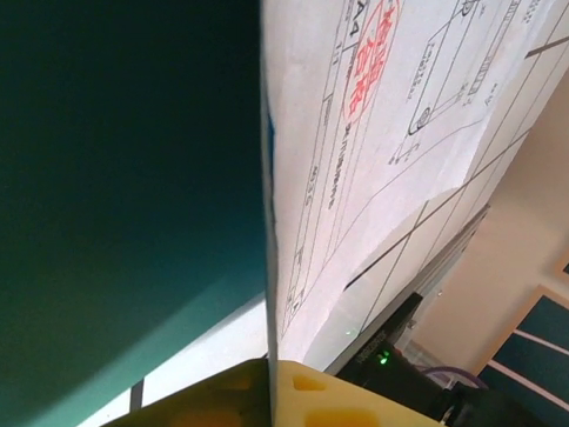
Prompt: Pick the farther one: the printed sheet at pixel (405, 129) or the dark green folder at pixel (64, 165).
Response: The printed sheet.

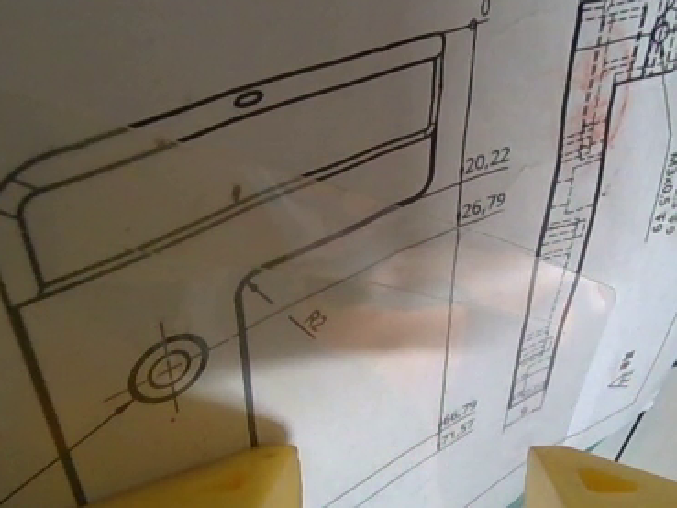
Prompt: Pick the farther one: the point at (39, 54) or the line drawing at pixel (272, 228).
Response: The line drawing at pixel (272, 228).

